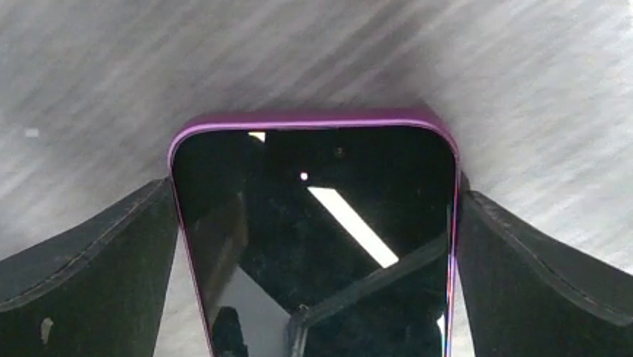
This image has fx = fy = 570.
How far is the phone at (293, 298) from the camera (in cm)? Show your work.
Real size ≈ 7.0 cm
Edges: (198, 298), (450, 298)
Apparent size = 450 − 198 = 252 px
Distance from the camera = focal length × real size / apparent size = 570 × 7.0 / 252 = 15.8 cm
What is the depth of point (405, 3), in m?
0.129
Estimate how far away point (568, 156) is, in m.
0.144
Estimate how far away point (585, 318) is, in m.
0.075
